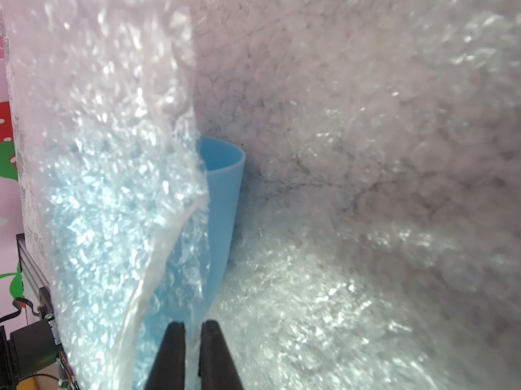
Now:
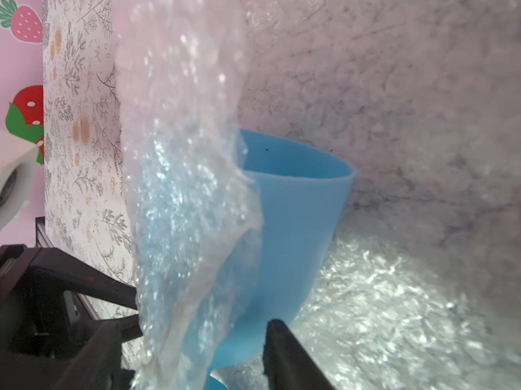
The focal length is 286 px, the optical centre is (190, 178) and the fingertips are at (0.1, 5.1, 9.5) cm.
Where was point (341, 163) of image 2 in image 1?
[236, 151]
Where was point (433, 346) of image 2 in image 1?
[338, 324]
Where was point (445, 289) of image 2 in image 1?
[341, 268]
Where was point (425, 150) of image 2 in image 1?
[313, 137]
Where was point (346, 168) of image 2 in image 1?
[239, 155]
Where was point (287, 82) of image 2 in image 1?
[201, 81]
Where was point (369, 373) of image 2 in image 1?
[290, 356]
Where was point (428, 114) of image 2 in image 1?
[311, 103]
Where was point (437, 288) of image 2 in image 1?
[335, 268]
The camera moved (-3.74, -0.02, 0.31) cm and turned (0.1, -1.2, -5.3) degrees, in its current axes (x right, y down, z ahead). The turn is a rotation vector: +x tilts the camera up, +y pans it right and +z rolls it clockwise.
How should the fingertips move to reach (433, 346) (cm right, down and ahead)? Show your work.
Match in image 1: (338, 324)
Lens distortion: small
Corrected for the turn = (338, 324) rotated by (-0.1, 1.2, 5.3) degrees = (331, 340)
Disparity in x = 331 - 433 = -102 px
Pixels from centre = 331 - 190 = 141 px
Depth = (focal length × move right - pixels from centre × move ahead) / disparity = (286 × (-3.74) - 141 × 0.31) / (-102) = (-1069.64 - 43.71) / (-102) = -1113.35 / (-102) = 10.9 cm
Right of the camera ≈ 9.3 cm
Down from the camera ≈ 6.0 cm
Offset = (right, down, depth) - fingertips = (9.3, 6.0, 10.9) - (0.1, 5.1, 9.5) = (9.2, 0.9, 1.4) cm
Is that point where the fingertips would close? no
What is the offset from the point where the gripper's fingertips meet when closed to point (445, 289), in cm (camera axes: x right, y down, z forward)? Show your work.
Match in image 1: (341, 268)
Lens distortion: small
Corrected for the turn = (341, 268) rotated by (-0.1, 1.2, 5.3) degrees = (340, 284)
Disparity in x = 340 - 445 = -105 px
Pixels from centre = 340 - 190 = 150 px
Depth = (focal length × move right - pixels from centre × move ahead) / disparity = (286 × (-3.74) - 150 × 0.31) / (-105) = (-1069.64 - 46.5) / (-105) = -1116.14 / (-105) = 10.6 cm
Right of the camera ≈ 9.5 cm
Down from the camera ≈ 3.9 cm
Offset = (right, down, depth) - fingertips = (9.5, 3.9, 10.6) - (0.1, 5.1, 9.5) = (9.4, -1.2, 1.1) cm
Is that point where the fingertips would close? no
